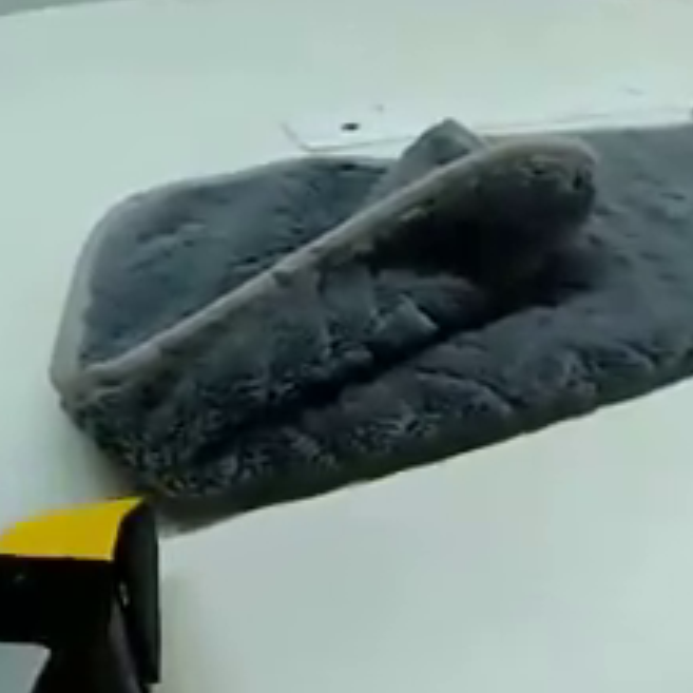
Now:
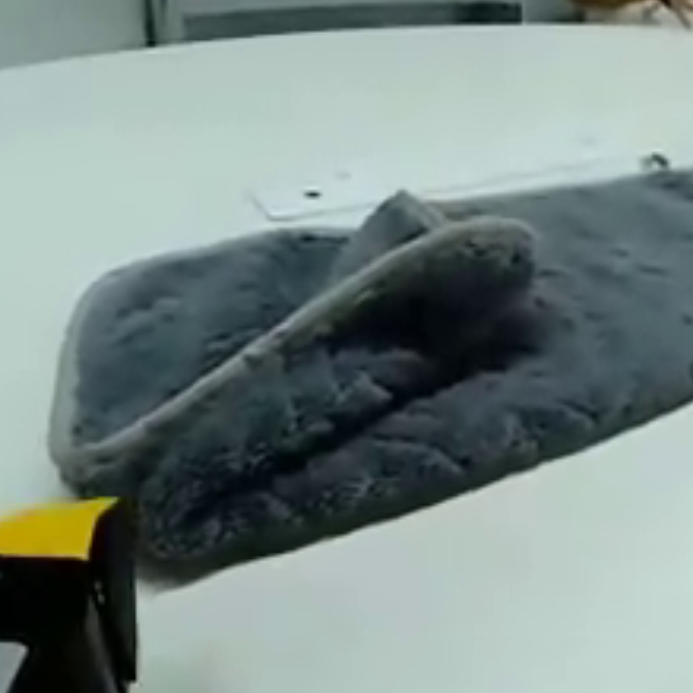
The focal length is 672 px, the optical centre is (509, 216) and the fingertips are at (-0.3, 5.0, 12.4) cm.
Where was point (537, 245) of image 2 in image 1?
[598, 172]
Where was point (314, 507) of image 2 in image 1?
[346, 445]
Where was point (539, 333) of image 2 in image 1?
[593, 271]
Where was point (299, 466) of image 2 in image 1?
[330, 399]
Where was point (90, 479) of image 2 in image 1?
[92, 405]
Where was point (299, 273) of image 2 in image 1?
[334, 200]
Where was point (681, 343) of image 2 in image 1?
out of view
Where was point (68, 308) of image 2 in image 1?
[84, 234]
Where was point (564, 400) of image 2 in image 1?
[625, 340]
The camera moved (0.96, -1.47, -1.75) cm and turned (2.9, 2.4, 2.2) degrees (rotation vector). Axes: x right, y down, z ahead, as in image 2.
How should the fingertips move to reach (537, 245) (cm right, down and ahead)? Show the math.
Same point in image 1: (598, 172)
Lens distortion: small
With the camera's turn undone = (598, 172) rotated by (-2.9, -2.4, -2.2) degrees = (568, 203)
Parallax in y = 203 - 245 = -42 px
Pixels from centre = 203 - 216 = -13 px
Depth = (focal length * move down - pixels from centre * move ahead) / parallax = (672 * (-1.47) - (-13) * (-1.75)) / (-42) = (-987.84 - 22.75) / (-42) = -1010.59 / (-42) = 24.1 cm
Right of the camera = (x - centre x) * depth / focal length = (537 - 509) * 24.1 / 672 = 1.0 cm
Down from the camera = (y - centre y) * depth / focal length = (245 - 216) * 24.1 / 672 = 1.0 cm
From the fingertips = (right, down, depth) - fingertips = (1.0, 1.0, 24.1) - (-0.3, 5.0, 12.4) = (1.3, -4.0, 11.7) cm
Would the fingertips close on that exact spot? no
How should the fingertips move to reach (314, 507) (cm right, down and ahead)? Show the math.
Same point in image 1: (346, 445)
Lens distortion: too large to triangulate
Depth by eye: about 16.4 cm
Right of the camera: about -5.3 cm
Down from the camera: about 7.9 cm
From the fingertips = (right, down, depth) - fingertips = (-5.3, 7.9, 16.4) - (-0.3, 5.0, 12.4) = (-5.0, 2.9, 4.0) cm
Would the fingertips close on that exact spot? no
